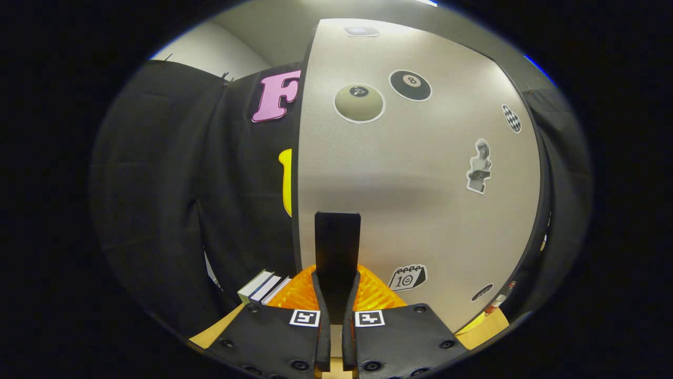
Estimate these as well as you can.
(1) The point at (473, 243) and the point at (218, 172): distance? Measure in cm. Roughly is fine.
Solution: 88cm.
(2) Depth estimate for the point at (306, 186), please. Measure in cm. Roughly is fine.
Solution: 15cm.
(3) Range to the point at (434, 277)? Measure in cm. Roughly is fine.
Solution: 16cm.
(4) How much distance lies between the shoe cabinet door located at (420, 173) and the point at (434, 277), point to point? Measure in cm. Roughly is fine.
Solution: 14cm.
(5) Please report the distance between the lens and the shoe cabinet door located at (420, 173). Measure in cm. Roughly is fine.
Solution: 15cm.
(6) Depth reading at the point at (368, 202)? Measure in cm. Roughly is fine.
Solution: 15cm.
